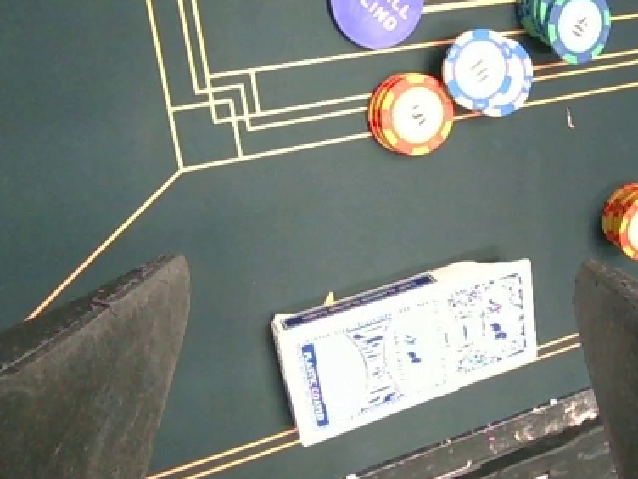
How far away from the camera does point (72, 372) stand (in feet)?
0.339

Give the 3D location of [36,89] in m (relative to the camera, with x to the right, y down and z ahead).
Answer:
(-0.116, -0.063, 0.284)

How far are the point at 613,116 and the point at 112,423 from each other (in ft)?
1.130

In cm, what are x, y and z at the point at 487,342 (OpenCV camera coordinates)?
(9.4, 5.7, 36.6)

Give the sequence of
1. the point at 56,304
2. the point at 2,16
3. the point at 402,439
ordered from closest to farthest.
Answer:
the point at 2,16 < the point at 56,304 < the point at 402,439

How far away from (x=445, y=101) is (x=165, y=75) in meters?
0.134

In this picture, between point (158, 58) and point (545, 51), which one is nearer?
point (158, 58)

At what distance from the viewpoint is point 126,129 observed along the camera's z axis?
298 mm

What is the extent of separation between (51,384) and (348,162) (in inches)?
9.73

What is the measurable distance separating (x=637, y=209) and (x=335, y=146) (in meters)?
0.185

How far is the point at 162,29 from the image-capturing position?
0.953 ft

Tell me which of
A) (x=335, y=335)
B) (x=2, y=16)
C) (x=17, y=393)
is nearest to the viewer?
(x=17, y=393)

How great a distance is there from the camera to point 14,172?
291 millimetres

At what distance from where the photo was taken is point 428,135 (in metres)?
0.329

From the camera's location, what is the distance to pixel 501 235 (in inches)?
14.63

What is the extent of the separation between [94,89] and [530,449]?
34.7cm

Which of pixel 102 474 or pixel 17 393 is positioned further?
pixel 102 474

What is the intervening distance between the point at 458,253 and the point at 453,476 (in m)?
0.152

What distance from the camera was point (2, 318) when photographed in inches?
12.07

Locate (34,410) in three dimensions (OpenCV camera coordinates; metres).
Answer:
(-0.038, 0.023, 0.094)

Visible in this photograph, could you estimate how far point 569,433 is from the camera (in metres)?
0.446

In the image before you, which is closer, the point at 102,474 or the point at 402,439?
the point at 102,474

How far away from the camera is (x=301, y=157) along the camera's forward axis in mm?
324
